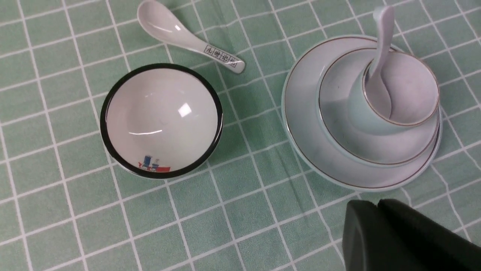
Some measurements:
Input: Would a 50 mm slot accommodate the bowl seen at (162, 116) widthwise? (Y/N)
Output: N.
